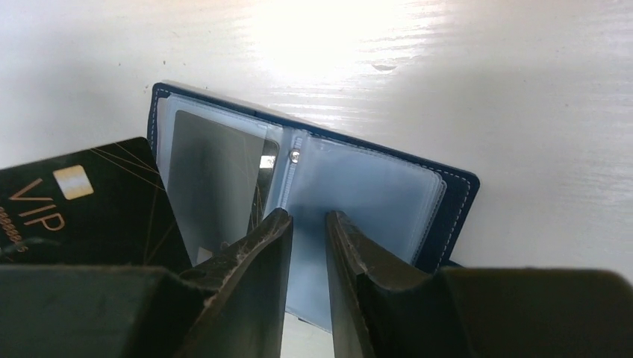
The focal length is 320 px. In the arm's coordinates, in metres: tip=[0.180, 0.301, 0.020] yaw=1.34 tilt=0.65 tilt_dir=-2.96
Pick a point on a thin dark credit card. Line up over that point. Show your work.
Thin dark credit card: at (86, 214)
Going straight down, the gripper lands at: (310, 214)
Gap right in the picture ≈ -0.067 m
Gap up in the picture ≈ 0.014 m
Picture right, in the arm's axes = (cos(yaw), sin(yaw)) = (cos(1.34), sin(1.34)) = (0.229, 0.973)
Picture up, in the arm's axes = (-sin(yaw), cos(yaw)) = (-0.973, 0.229)
Move = gap right * picture right + gap up * picture up = -0.067 * (0.229, 0.973) + 0.014 * (-0.973, 0.229) = (-0.029, -0.062) m
Goal = tip + move = (0.180, 0.301) + (-0.029, -0.062) = (0.151, 0.239) m
Length of the move = sqrt((-0.029)^2 + (-0.062)^2) = 0.068 m
Lined up already (within 0.02 m)? 0.068 >= 0.02, so no
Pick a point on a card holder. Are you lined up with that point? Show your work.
Card holder: at (234, 152)
Going straight down, the gripper lands at: (310, 214)
Gap right in the picture ≈ -0.039 m
Gap up in the picture ≈ 0.028 m
Picture right, in the arm's axes = (cos(yaw), sin(yaw)) = (cos(1.34), sin(1.34)) = (0.229, 0.973)
Picture up, in the arm's axes = (-sin(yaw), cos(yaw)) = (-0.973, 0.229)
Move = gap right * picture right + gap up * picture up = -0.039 * (0.229, 0.973) + 0.028 * (-0.973, 0.229) = (-0.036, -0.032) m
Goal = tip + move = (0.180, 0.301) + (-0.036, -0.032) = (0.144, 0.269) m
Length of the move = sqrt((-0.036)^2 + (-0.032)^2) = 0.048 m
Lined up (within 0.02 m)? 0.048 >= 0.02, so no
